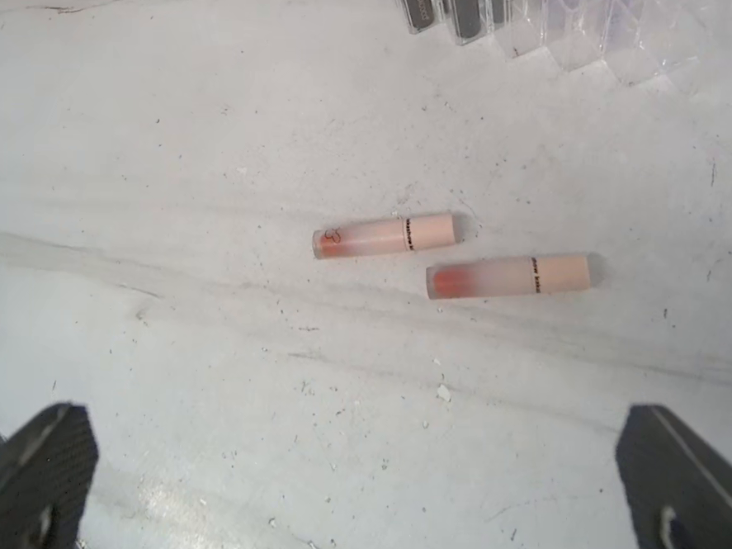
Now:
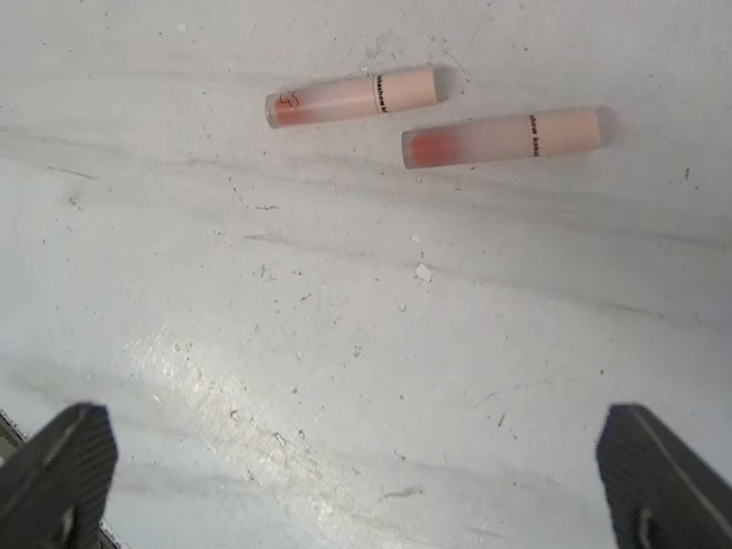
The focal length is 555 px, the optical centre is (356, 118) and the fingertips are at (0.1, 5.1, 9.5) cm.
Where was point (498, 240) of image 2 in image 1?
[509, 366]
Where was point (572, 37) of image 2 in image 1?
[565, 194]
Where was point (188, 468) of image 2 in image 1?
out of view
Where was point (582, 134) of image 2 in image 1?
[575, 275]
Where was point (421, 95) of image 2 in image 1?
[441, 236]
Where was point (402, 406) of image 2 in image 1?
[424, 518]
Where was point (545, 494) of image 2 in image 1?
out of view
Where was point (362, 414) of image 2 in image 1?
[388, 525]
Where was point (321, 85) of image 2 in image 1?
[358, 225]
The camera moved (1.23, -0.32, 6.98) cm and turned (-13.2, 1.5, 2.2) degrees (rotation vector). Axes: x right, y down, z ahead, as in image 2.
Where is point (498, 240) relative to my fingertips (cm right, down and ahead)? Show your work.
Match in image 1: (509, 366)
Lens distortion: small, but non-square pixels can throw off triangulation
Depth by eye ≈ 26.9 cm
Right of the camera ≈ 6.9 cm
Down from the camera ≈ 5.5 cm
Offset = (right, down, depth) - fingertips = (6.9, 5.5, 26.9) - (0.1, 5.1, 9.5) = (6.8, 0.4, 17.4) cm
Would closing now pinch that exact spot? no
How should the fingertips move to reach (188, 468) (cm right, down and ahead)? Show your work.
Match in image 1: out of view, so can't triangulate
Depth by eye ≈ 27.7 cm
Right of the camera ≈ -8.4 cm
Down from the camera ≈ 16.3 cm
Offset = (right, down, depth) - fingertips = (-8.4, 16.3, 27.7) - (0.1, 5.1, 9.5) = (-8.5, 11.2, 18.2) cm
Would closing now pinch that exact spot? no
